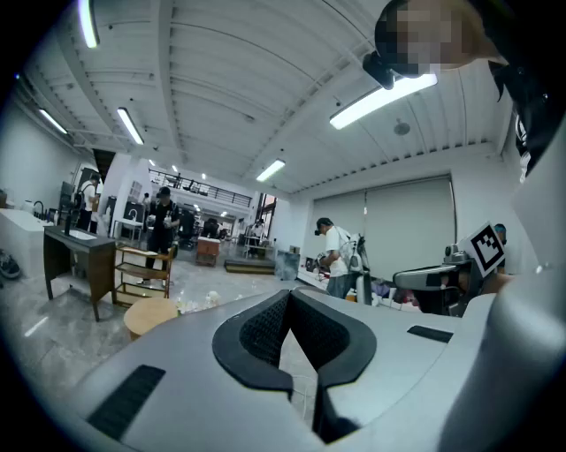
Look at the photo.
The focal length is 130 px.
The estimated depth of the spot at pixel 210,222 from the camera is 4.00 metres.
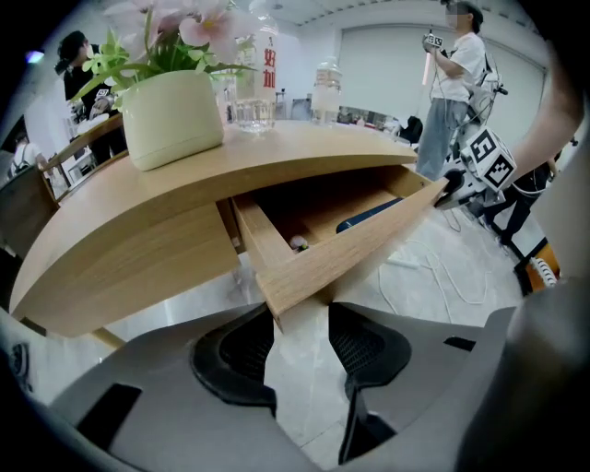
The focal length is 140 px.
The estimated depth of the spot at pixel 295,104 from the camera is 2.22 metres.
